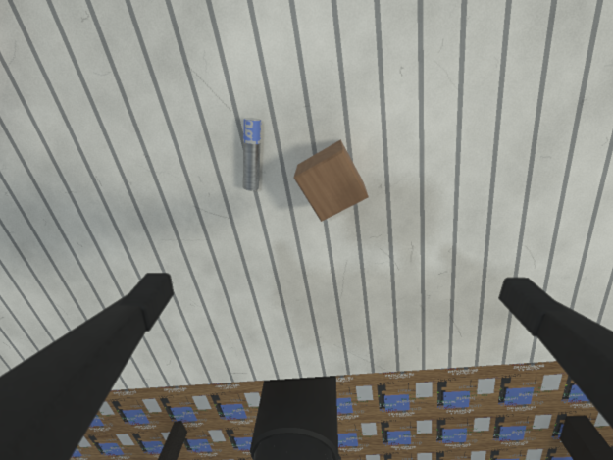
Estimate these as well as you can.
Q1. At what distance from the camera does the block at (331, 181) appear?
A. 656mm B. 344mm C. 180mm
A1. C

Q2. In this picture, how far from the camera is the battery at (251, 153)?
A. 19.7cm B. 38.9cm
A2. A

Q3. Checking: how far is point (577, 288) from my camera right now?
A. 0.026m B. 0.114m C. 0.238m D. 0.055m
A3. C

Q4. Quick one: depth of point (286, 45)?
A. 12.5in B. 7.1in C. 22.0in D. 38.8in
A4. B

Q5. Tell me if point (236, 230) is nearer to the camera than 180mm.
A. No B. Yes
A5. A

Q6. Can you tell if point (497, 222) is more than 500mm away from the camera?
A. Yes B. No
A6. B

